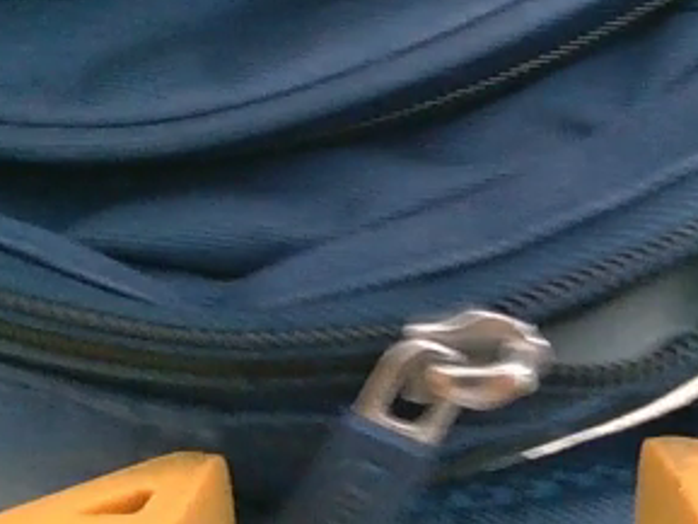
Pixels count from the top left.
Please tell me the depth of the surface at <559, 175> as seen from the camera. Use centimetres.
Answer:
9.9 cm.
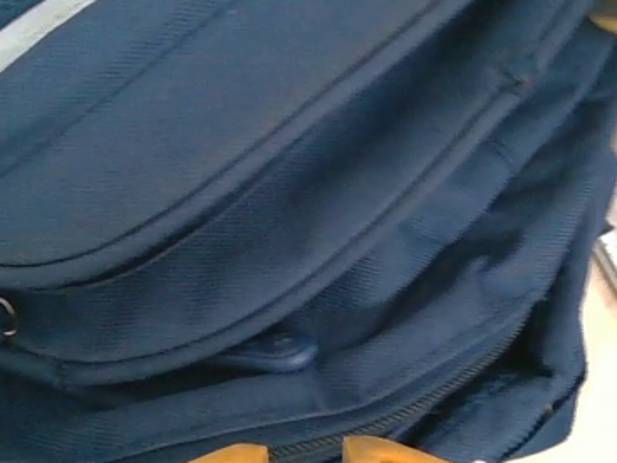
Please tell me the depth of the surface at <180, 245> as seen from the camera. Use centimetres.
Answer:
14.4 cm.
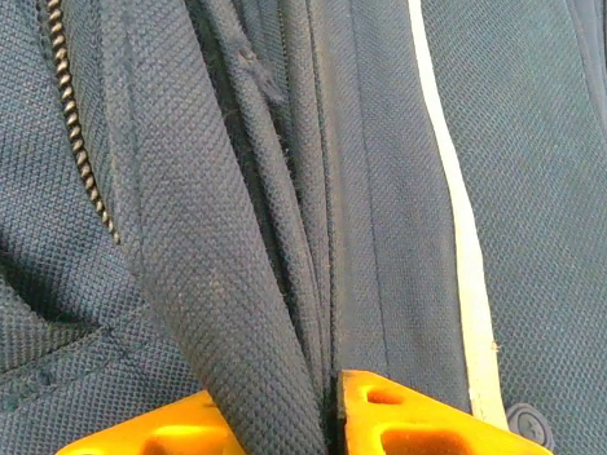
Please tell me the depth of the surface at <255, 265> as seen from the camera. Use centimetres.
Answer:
7.1 cm.
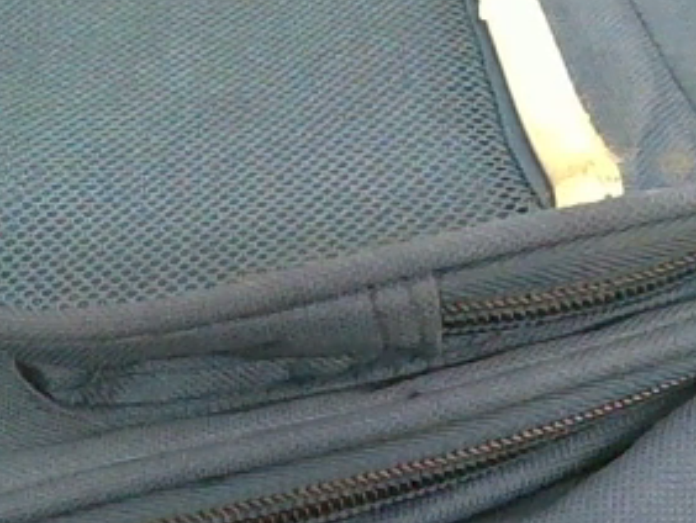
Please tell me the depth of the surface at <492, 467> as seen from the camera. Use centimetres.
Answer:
13.8 cm.
